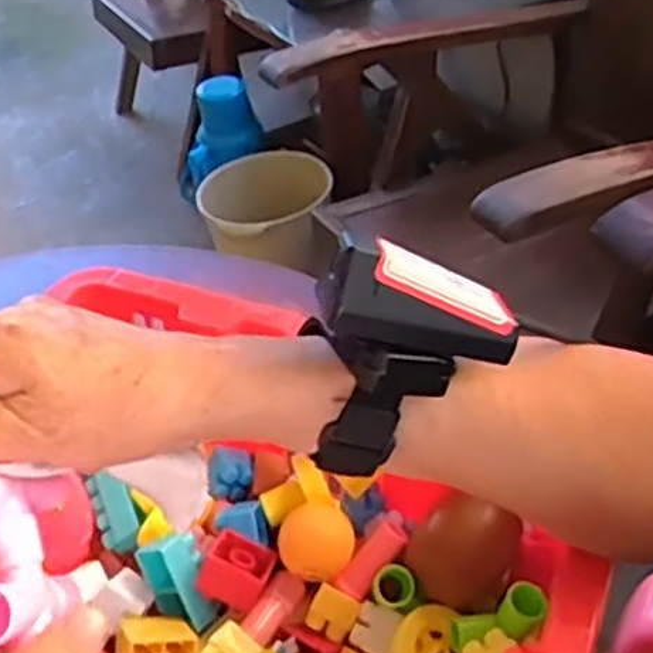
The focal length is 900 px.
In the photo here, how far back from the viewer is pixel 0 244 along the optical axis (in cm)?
166.6

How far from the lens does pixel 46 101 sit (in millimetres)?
2137

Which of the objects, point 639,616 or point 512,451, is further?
point 639,616

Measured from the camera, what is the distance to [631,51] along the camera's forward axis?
1.188m

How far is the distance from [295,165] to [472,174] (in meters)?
0.315

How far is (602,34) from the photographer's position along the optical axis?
3.848 feet

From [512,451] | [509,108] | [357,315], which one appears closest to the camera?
[357,315]

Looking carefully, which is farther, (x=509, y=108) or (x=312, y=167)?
(x=509, y=108)

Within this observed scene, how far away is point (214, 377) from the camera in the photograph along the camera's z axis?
12.84 inches

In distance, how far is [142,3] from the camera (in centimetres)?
196.5

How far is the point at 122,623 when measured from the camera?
0.462 m

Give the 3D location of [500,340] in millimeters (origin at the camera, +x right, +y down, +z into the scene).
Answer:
(62, 5, 320)

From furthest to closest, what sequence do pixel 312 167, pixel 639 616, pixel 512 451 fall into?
1. pixel 312 167
2. pixel 639 616
3. pixel 512 451

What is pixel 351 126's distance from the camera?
157.7 cm

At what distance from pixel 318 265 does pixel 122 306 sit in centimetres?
71.7

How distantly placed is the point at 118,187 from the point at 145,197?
56 millimetres

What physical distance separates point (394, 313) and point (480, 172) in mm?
1021

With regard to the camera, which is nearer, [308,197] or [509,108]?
[308,197]

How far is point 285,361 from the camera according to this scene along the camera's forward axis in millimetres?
338

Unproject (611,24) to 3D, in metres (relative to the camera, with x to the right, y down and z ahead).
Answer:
(0.376, -0.398, 1.152)

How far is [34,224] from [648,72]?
111.9 cm

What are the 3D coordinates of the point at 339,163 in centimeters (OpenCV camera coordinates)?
(2.3, -29.9, 162.9)

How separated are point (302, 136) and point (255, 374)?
1.553 meters
